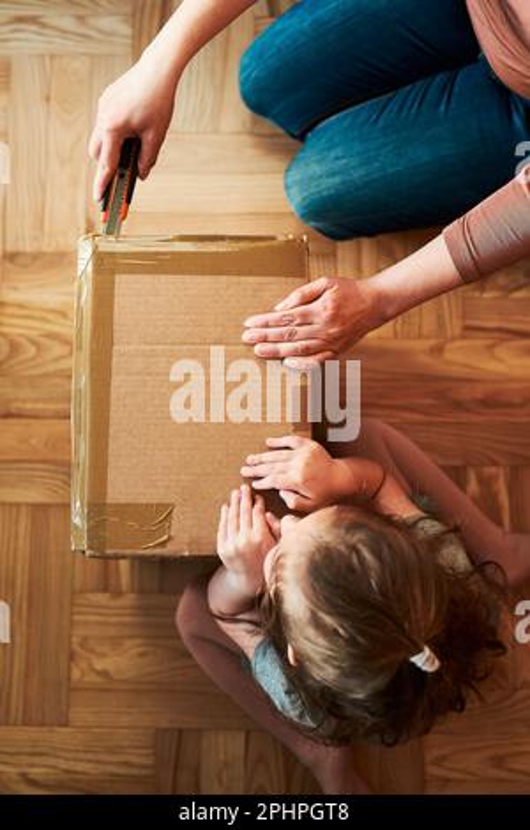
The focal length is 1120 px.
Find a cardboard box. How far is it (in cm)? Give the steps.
Location: (172, 385)
Endpoints: (129, 555), (207, 241)
Apparent size = √((207 - 129)² + (555 - 241)²) = 324 px
True size ≈ 43.0 cm
Distance = focal length · true size / apparent size = 1120 · 43.0 / 324 = 148.6 cm
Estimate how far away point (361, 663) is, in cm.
145.7
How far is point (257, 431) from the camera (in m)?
1.49
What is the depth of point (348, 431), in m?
1.71
